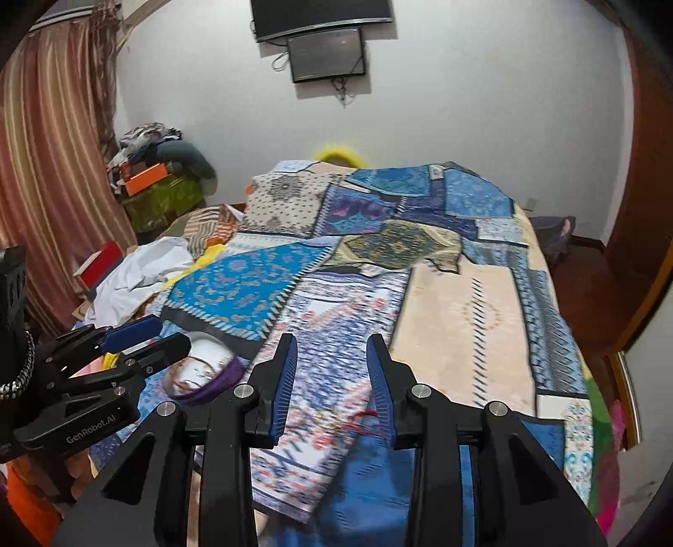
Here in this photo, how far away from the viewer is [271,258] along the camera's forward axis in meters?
0.479

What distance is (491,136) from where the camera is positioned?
1.068 metres

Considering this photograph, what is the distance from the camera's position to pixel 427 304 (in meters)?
0.296

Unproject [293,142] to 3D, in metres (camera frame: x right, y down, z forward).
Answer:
(-0.200, -0.808, 1.380)

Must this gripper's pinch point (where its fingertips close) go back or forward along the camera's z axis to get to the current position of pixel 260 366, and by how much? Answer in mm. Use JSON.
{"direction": "back", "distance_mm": 36}

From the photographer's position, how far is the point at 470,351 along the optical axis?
0.802ft

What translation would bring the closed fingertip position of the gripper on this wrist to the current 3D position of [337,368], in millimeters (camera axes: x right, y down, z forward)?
(8, 47, 103)

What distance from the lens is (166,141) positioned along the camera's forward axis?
1.261m

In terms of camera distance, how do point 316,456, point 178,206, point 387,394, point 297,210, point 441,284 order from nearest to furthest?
point 387,394 < point 316,456 < point 441,284 < point 297,210 < point 178,206

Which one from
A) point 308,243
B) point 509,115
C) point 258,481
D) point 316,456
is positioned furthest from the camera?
point 509,115

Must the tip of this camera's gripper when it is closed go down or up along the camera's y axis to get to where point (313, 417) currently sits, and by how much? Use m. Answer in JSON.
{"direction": "down", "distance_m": 0.082}

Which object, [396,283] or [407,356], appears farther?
[396,283]

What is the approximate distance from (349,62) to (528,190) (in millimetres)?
1272

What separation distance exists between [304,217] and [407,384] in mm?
594

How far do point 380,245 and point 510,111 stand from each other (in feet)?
4.333

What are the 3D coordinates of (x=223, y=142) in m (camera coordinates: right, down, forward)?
(-0.685, -0.891, 1.440)

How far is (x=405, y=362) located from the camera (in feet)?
0.770

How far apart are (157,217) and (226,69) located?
1.031 meters

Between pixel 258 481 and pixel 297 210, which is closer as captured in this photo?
pixel 258 481

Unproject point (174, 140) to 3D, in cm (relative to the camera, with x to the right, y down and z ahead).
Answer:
(-97.7, -87.9, 127.4)

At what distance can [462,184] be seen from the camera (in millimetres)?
639

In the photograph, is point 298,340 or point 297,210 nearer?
point 298,340

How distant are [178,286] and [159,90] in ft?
6.065

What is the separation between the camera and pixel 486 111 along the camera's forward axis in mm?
986

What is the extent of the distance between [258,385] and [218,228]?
1.068 m

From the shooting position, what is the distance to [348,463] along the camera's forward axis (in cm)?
15.8

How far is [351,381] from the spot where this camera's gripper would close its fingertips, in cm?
11.2
